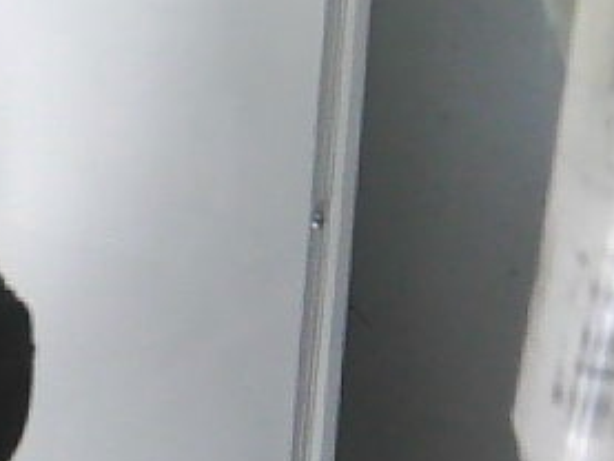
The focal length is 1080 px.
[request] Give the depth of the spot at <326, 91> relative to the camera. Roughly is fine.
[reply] 34 cm
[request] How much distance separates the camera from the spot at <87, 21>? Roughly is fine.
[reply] 28 cm
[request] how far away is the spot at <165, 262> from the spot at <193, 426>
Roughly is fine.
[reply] 5 cm
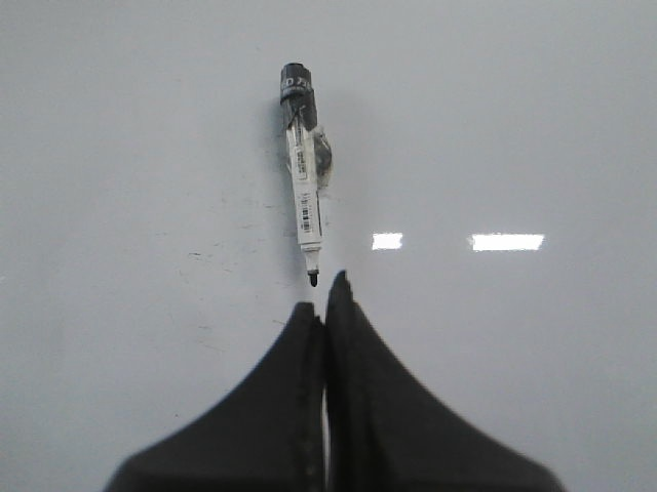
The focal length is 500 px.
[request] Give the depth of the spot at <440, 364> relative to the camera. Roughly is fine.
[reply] 31 cm
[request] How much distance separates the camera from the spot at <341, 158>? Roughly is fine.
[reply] 33 cm
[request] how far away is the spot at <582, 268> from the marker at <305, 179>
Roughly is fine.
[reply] 18 cm
